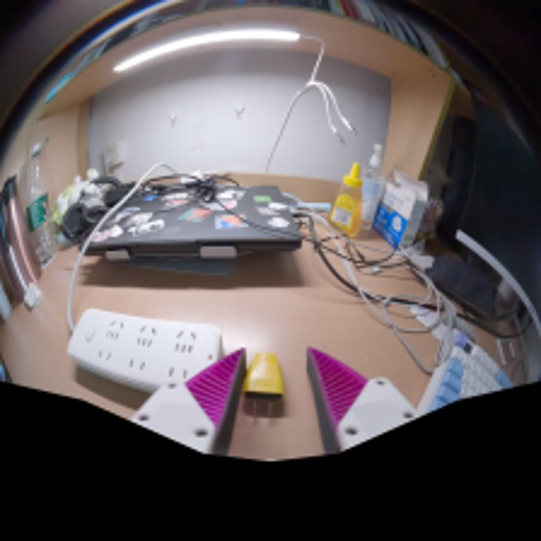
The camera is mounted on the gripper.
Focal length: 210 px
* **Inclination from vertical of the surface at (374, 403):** 52°
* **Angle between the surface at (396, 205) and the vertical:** 1°
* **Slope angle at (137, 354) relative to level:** 1°
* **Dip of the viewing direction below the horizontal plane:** 38°
